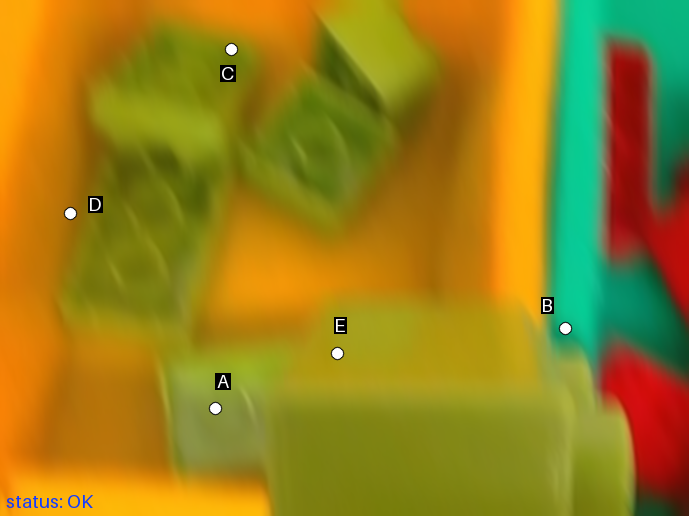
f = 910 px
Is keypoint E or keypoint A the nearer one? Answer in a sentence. Between keypoint E and keypoint A, the one closer to the camera is keypoint E.
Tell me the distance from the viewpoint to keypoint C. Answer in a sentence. The photo places keypoint C at a depth of 270mm.
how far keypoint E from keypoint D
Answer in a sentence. A straight line from keypoint E to keypoint D would be 179mm long.
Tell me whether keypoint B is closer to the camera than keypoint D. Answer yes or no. Yes
